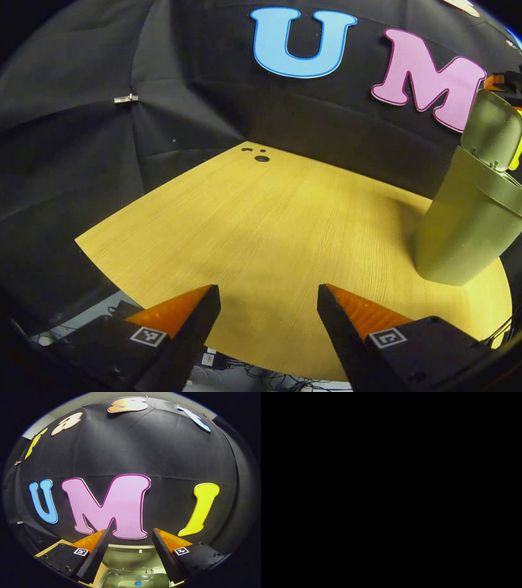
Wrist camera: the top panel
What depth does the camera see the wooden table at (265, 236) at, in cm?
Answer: Maybe 41.3cm.
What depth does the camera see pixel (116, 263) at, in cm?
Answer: Maybe 29.1cm.
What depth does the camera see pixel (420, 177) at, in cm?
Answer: Maybe 58.4cm.
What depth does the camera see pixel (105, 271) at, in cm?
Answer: Maybe 27.1cm.
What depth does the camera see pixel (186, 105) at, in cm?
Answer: Maybe 73.3cm.
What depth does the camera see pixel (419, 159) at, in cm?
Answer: Maybe 54.5cm.
